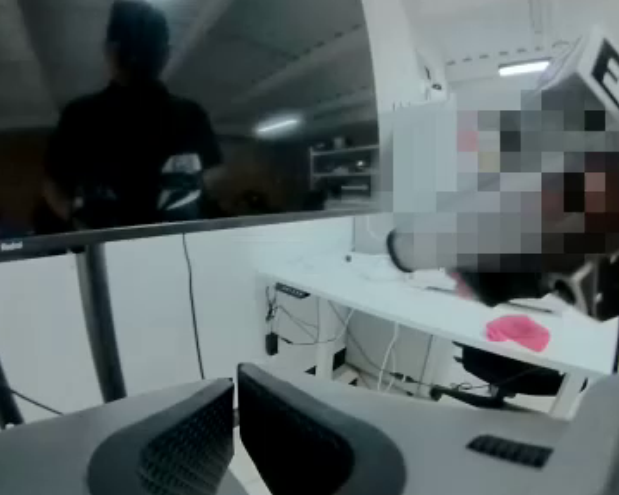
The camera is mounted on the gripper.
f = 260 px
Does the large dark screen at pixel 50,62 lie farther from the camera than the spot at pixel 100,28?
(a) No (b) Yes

a

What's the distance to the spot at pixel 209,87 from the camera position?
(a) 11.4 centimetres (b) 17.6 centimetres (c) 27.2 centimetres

c

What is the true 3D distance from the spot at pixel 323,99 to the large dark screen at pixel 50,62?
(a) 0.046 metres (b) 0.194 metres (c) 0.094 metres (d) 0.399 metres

d

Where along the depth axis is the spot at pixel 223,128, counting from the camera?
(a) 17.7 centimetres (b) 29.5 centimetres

b

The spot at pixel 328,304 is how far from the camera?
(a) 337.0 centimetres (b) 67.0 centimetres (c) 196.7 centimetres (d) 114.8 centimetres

d

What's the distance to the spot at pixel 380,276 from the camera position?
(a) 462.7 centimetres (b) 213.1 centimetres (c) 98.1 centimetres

c

